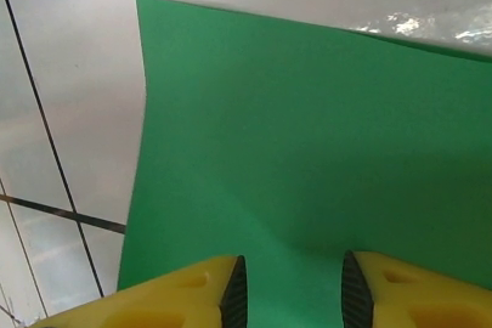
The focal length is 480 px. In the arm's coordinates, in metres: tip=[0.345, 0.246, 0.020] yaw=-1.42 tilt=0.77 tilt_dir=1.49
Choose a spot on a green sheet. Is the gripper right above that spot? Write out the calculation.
Green sheet: pixel (301, 143)
Spot straight below the gripper: (322, 260)
Gap right in the image ~ -0.004 m
Gap up in the image ~ 0.025 m
Image right, in the arm's axes = (cos(yaw), sin(yaw)) = (cos(-1.42), sin(-1.42)) = (0.150, -0.989)
Image up, in the arm's axes = (-sin(yaw), cos(yaw)) = (0.989, 0.150)
Move = gap right * image right + gap up * image up = -0.004 * (0.150, -0.989) + 0.025 * (0.989, 0.150) = (0.024, 0.008) m
Target = tip + move = (0.345, 0.246) + (0.024, 0.008) = (0.369, 0.254) m
Distance to move = sqrt(0.024**2 + 0.008**2) = 0.025 m
Lined up (within 0.02 m)? 0.025 >= 0.02, so no
